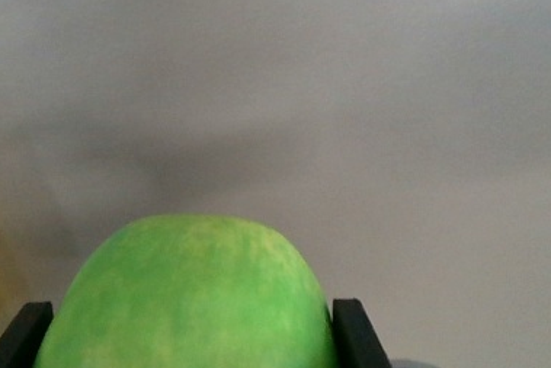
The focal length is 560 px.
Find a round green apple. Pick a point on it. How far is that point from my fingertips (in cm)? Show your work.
Where the fingertips would meet: pixel (193, 317), depth ≈ 16.4 cm
Round green apple: pixel (186, 349), depth ≈ 11.2 cm
Forward = object depth - fingertip depth = 11.2 - 16.4 = -5.2 cm
Right of the fingertips ≈ 0.2 cm
Down from the fingertips ≈ -1.2 cm
Total distance = √(forward² + right² + down²) = √((-5.2)² + 0.2² + (-1.2)²) = 5.3 cm
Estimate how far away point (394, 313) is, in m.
0.340
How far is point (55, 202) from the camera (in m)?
0.321
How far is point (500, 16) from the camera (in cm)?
25.9
